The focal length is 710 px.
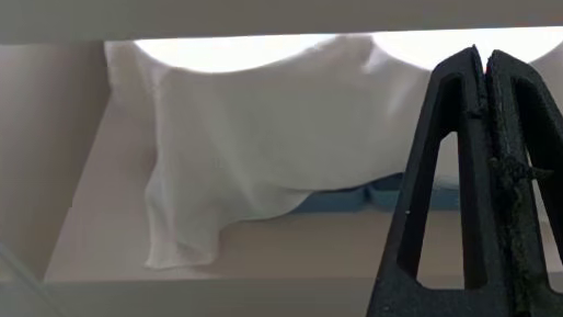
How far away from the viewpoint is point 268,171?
2.699 feet

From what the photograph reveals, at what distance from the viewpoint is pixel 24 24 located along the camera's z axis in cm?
55.4

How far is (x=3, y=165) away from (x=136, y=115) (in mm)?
150

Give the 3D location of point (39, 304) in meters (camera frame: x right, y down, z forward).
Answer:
(-0.294, 0.181, 0.981)

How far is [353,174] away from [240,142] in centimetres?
13.2

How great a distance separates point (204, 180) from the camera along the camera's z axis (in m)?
0.846

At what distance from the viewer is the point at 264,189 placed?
845mm

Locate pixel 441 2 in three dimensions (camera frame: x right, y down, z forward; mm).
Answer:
(111, -108, 480)

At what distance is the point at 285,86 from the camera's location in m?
0.740

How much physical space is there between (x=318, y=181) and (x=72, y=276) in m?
0.320

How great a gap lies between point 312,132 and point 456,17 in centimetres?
30.7

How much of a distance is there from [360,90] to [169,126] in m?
0.215

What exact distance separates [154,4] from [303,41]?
0.239m

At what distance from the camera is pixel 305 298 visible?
2.967 feet

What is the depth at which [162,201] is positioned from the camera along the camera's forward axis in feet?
2.979

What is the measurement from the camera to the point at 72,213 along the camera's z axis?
97.4 centimetres

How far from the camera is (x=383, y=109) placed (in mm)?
728

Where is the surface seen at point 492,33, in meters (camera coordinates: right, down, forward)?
(0.209, -0.124, 0.678)
